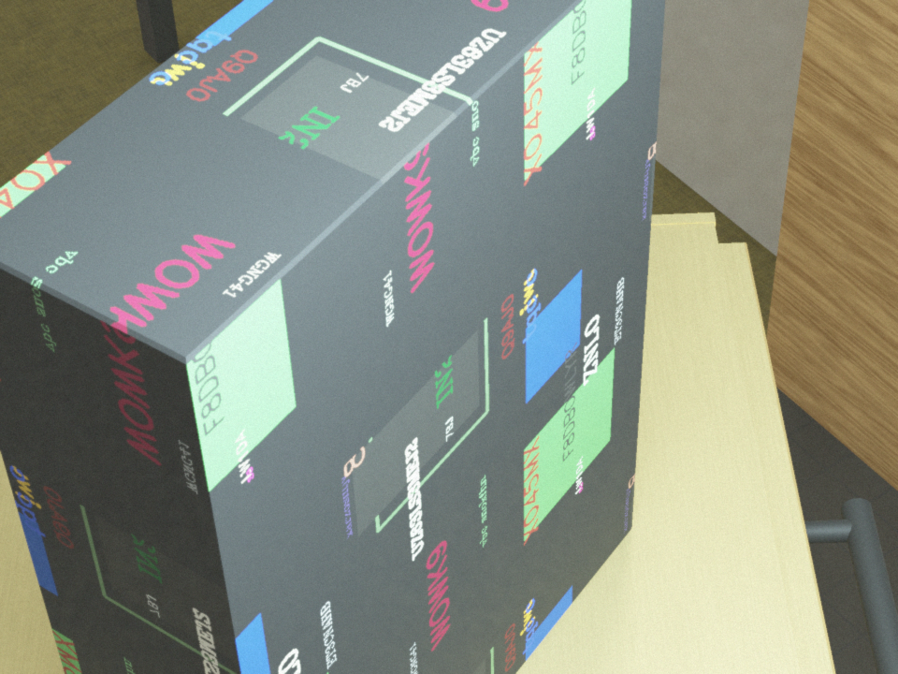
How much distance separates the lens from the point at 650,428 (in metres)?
0.623

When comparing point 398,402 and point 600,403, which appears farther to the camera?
point 600,403

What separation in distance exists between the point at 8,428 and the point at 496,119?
122 millimetres

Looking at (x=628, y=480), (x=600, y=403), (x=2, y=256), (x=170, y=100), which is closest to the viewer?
(x=2, y=256)

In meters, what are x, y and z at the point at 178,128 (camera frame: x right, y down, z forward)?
(-0.055, -0.042, 0.387)

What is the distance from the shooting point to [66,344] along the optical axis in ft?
1.190

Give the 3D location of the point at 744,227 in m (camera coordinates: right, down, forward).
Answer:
(0.410, -0.153, 2.652)

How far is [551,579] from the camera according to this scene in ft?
1.799

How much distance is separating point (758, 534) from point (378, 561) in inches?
7.29

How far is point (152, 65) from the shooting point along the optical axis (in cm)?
297.2

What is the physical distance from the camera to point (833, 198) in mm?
1214

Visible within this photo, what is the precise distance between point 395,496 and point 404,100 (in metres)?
0.096

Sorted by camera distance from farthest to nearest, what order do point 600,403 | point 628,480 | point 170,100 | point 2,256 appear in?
point 628,480
point 600,403
point 170,100
point 2,256

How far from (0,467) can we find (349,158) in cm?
28.1

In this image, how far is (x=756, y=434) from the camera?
2.063 ft

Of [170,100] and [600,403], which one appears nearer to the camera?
[170,100]

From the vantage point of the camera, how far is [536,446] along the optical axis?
1.632ft

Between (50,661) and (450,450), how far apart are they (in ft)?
0.577

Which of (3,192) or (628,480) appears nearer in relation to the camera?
(3,192)

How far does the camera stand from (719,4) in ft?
8.122

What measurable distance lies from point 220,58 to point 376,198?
0.181 ft

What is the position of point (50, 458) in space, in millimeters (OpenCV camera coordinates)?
(-83, 25, 398)

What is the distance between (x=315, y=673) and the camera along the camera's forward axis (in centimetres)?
43.8
